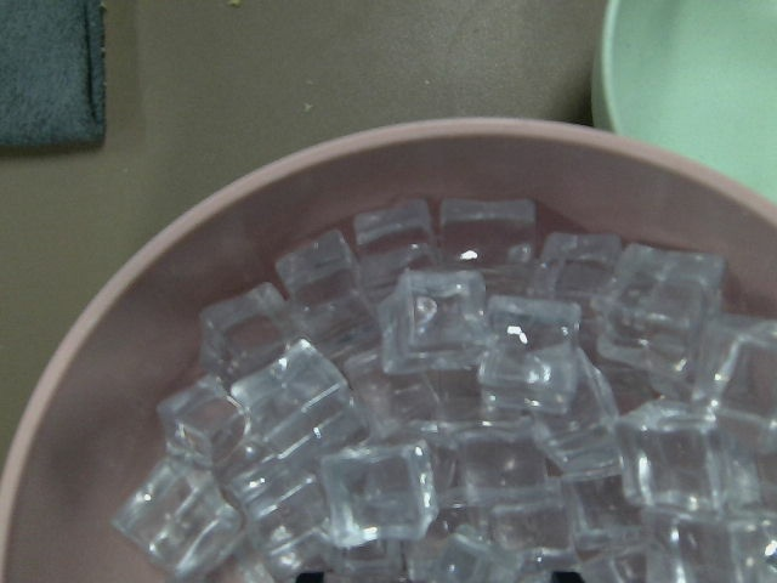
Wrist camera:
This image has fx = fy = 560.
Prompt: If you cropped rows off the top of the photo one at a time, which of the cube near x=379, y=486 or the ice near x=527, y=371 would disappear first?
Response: the ice

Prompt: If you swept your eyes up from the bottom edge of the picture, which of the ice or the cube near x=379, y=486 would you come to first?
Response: the cube

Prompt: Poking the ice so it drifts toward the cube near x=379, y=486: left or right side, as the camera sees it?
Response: right

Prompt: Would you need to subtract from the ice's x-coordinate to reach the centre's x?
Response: yes

